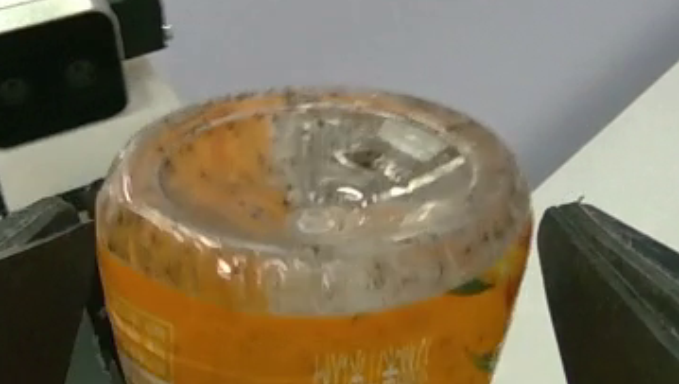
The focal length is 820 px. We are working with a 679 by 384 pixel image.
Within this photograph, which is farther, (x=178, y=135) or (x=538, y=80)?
(x=538, y=80)

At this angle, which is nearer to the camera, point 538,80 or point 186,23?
point 186,23

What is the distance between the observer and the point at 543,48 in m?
0.863

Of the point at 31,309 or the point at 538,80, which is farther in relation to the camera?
the point at 538,80

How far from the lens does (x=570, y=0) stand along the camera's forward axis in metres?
0.860

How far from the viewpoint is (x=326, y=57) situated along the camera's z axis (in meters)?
0.800

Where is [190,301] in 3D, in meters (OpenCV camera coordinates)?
(-0.017, 0.013, 0.098)

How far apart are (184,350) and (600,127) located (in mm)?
863

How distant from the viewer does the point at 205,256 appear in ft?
0.317

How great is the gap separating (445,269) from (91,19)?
0.148 meters

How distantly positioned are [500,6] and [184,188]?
30.61 inches

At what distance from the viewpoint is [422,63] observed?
2.720ft

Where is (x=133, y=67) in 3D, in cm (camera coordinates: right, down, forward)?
(-6.0, -3.6, 23.6)

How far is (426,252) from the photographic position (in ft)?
0.321

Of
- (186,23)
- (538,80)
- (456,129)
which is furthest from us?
(538,80)

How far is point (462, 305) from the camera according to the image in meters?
0.100

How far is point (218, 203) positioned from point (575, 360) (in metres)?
0.065

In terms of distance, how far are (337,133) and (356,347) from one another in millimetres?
36

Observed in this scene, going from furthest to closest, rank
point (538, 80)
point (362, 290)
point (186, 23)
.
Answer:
point (538, 80)
point (186, 23)
point (362, 290)

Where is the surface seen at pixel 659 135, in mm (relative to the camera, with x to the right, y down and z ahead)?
(303, -55, 779)

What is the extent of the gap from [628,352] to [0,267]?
0.084 meters

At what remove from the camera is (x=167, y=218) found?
0.334 ft

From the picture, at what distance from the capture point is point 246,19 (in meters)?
0.770
